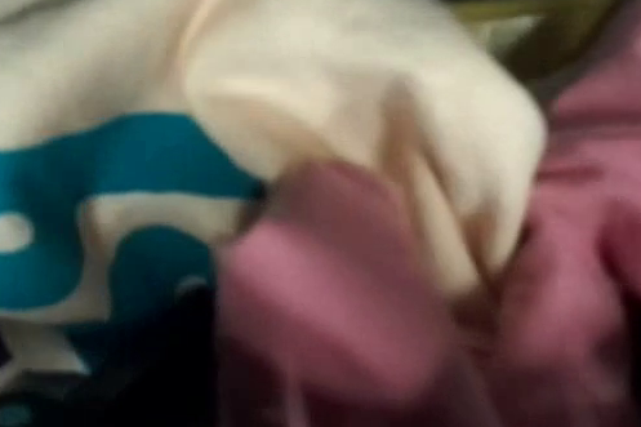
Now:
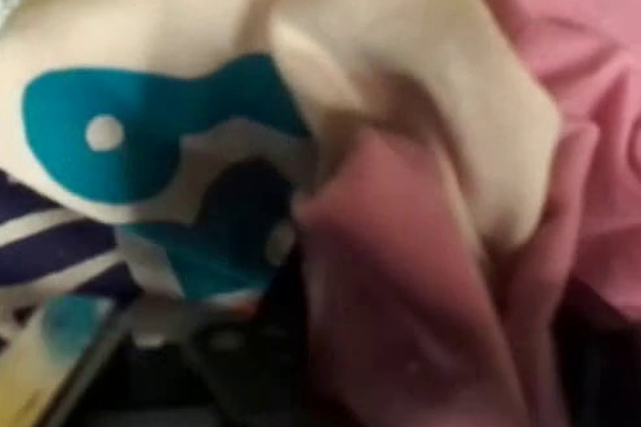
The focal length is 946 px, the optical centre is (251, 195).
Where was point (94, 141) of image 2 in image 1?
moved
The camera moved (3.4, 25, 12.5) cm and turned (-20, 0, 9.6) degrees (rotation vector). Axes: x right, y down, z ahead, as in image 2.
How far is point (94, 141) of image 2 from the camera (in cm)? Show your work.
In image 1: it moved, so can't triangulate
Estimated depth ≈ 15.5 cm
